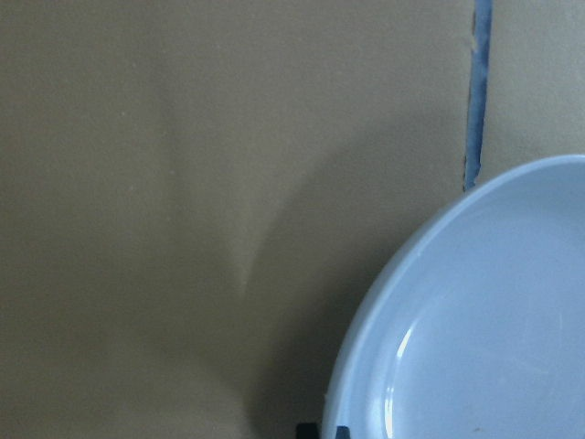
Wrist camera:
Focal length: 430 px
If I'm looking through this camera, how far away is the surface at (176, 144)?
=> The depth is 14.1 cm.
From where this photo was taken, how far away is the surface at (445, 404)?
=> Maybe 18.1 cm.
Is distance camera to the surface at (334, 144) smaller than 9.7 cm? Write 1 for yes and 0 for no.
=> 0
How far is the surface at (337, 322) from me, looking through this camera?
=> I'd estimate 17.3 cm.
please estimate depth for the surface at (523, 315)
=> It's about 19.1 cm away.
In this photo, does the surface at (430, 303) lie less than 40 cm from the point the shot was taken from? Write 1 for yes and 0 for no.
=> 1
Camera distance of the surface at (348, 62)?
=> It's about 16.1 cm away.
